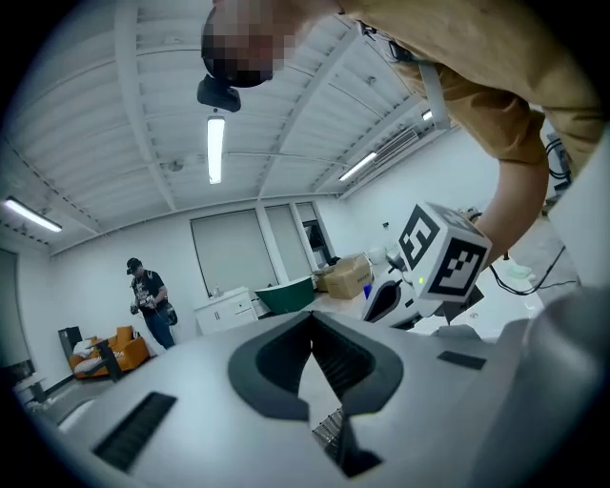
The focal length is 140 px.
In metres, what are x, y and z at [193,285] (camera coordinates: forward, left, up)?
(2.435, 2.339, -0.876)

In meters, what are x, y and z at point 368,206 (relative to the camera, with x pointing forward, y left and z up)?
(4.550, -2.008, 1.222)

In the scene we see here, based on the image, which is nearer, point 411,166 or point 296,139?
point 296,139

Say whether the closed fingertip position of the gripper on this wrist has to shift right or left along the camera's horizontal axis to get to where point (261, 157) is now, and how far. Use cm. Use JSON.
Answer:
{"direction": "left", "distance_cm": 85.3}

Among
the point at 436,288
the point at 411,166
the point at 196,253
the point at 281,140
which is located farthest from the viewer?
the point at 411,166

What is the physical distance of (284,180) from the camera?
333.2cm

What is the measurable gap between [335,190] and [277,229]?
2407 millimetres

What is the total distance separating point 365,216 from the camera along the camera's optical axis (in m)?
4.739

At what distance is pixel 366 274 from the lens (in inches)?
107.34

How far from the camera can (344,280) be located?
2424 mm

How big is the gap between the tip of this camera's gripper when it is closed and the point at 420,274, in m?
0.101

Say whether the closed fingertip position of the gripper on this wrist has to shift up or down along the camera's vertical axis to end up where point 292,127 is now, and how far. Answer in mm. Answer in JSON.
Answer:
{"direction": "up", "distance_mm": 1686}

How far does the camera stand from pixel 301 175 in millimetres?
3405

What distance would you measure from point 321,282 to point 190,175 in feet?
11.225

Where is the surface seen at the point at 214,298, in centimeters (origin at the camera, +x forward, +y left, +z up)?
(217.3, 163.3, -98.2)

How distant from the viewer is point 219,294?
98.75 inches

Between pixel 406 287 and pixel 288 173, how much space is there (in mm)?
3454

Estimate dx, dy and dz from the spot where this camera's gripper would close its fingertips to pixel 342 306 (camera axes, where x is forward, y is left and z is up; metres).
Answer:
(2.162, -0.567, -1.018)

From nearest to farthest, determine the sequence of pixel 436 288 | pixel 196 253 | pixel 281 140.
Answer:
pixel 436 288, pixel 281 140, pixel 196 253

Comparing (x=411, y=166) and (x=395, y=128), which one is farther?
(x=411, y=166)

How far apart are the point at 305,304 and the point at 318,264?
5.400 feet

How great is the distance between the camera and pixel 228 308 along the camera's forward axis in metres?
2.217

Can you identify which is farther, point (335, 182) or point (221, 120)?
point (335, 182)

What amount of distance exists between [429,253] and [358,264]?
2760 mm

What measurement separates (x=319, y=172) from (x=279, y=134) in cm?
175.5

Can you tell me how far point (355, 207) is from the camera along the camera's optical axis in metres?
4.937

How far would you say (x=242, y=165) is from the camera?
2308 mm
